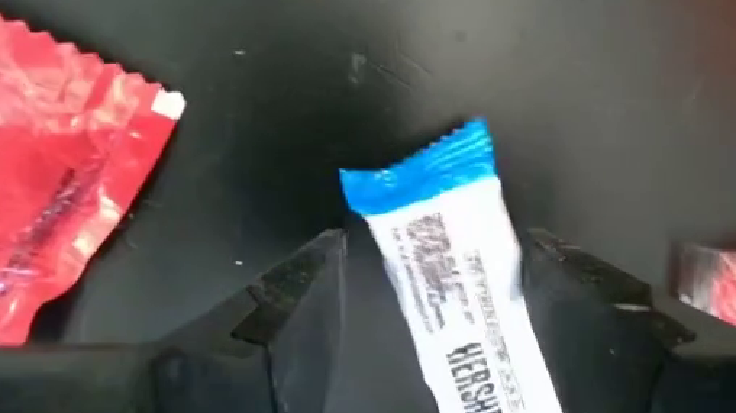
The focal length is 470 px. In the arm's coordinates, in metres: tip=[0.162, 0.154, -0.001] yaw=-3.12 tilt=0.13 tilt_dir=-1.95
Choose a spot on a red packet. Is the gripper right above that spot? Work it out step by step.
Red packet: pixel (18, 189)
Going straight down, the gripper lands at: (438, 249)
Gap right in the image ≈ -0.082 m
Gap up in the image ≈ 0.019 m
Image right, in the arm's axes = (cos(yaw), sin(yaw)) = (cos(-3.12), sin(-3.12)) = (-1.000, -0.022)
Image up, in the arm's axes = (-sin(yaw), cos(yaw)) = (0.022, -1.000)
Move = gap right * image right + gap up * image up = -0.082 * (-1.000, -0.022) + 0.019 * (0.022, -1.000) = (0.082, -0.017) m
Target = tip + move = (0.162, 0.154) + (0.082, -0.017) = (0.244, 0.137) m
Length of the move = sqrt(0.082^2 + (-0.017)^2) = 0.084 m
Lined up (within 0.02 m)? 0.084 >= 0.02, so no
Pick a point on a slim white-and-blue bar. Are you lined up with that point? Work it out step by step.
Slim white-and-blue bar: pixel (455, 293)
Going straight down, the gripper lands at: (438, 249)
Gap right in the image ≈ 0.003 m
Gap up in the image ≈ -0.008 m
Image right, in the arm's axes = (cos(yaw), sin(yaw)) = (cos(-3.12), sin(-3.12)) = (-1.000, -0.022)
Image up, in the arm's axes = (-sin(yaw), cos(yaw)) = (0.022, -1.000)
Move = gap right * image right + gap up * image up = 0.003 * (-1.000, -0.022) + (-0.008) * (0.022, -1.000) = (-0.003, 0.008) m
Target = tip + move = (0.162, 0.154) + (-0.003, 0.008) = (0.159, 0.162) m
Length of the move = sqrt((-0.003)^2 + 0.008^2) = 0.009 m
Lined up (within 0.02 m)? 0.009 < 0.02, so yes
